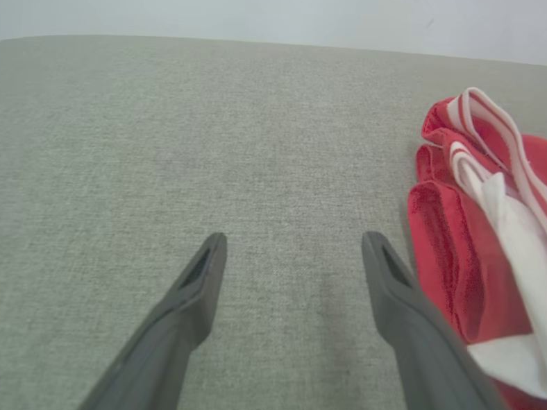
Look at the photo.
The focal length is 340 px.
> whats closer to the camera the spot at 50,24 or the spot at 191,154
the spot at 191,154
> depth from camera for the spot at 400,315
78 millimeters
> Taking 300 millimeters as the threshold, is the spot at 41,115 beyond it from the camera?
nope
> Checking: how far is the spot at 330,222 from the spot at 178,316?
105 millimeters
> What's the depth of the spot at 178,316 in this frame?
77 millimeters
